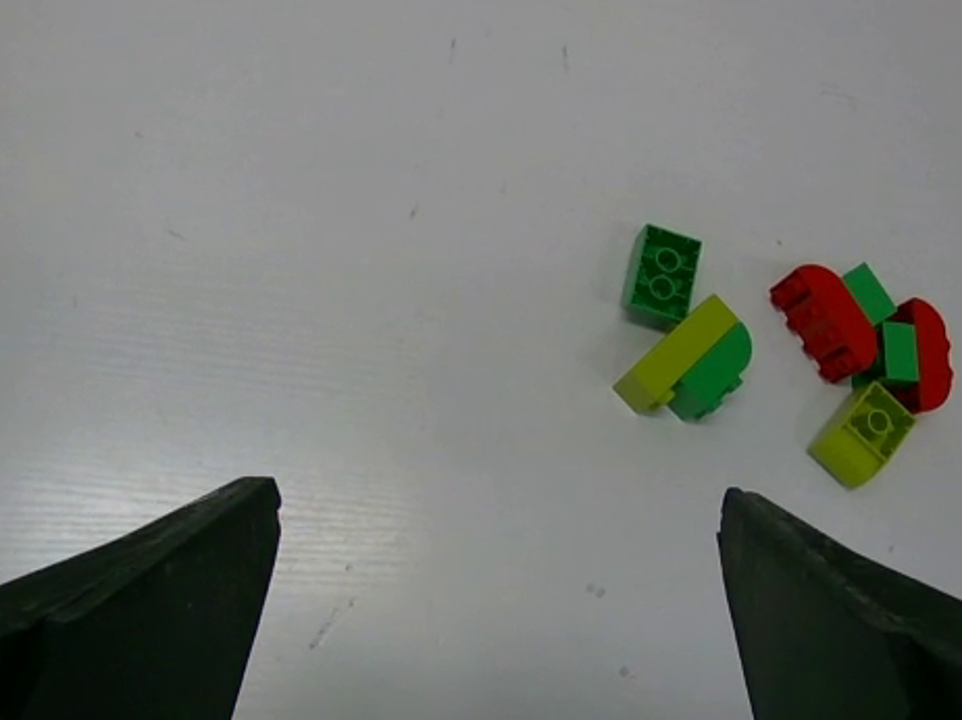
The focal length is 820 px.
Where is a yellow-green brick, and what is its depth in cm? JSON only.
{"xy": [644, 388], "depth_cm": 39.6}
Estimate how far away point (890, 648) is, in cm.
7.9
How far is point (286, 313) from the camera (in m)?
0.396
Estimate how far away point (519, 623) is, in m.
0.386
